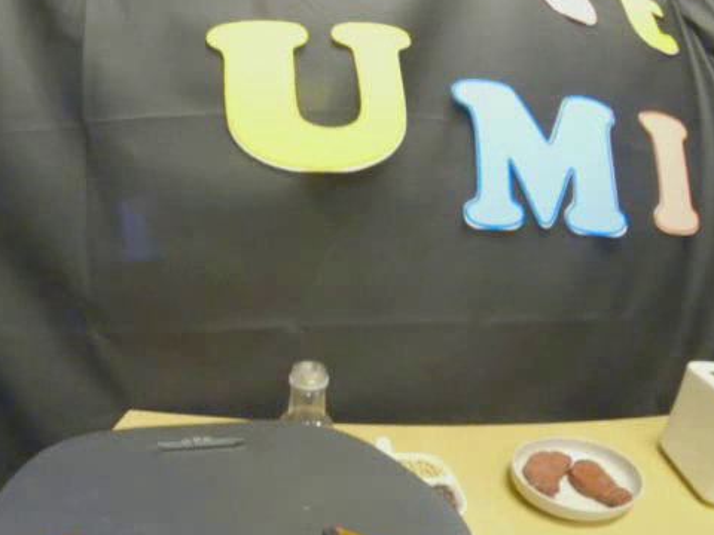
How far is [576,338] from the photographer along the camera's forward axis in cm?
87.7

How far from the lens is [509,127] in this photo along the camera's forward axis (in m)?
0.814

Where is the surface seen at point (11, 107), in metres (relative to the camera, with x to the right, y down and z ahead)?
(-0.573, -0.352, 0.633)

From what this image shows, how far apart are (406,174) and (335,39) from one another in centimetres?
28.9

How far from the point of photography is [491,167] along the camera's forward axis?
812 mm

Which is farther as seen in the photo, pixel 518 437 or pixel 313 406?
pixel 518 437

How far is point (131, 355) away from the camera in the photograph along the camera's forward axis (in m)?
0.716

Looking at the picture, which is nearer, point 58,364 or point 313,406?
point 313,406

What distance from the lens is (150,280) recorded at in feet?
2.323

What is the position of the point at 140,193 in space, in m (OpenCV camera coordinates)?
(-0.335, -0.141, 0.692)

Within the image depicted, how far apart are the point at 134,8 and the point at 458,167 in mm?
651

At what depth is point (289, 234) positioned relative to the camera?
2.442 ft

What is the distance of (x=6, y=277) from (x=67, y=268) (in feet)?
0.422

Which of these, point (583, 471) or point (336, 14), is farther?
point (336, 14)

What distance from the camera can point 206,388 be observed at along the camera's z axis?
0.748m

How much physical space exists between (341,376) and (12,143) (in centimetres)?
74.4

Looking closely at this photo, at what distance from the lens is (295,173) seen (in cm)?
73.2
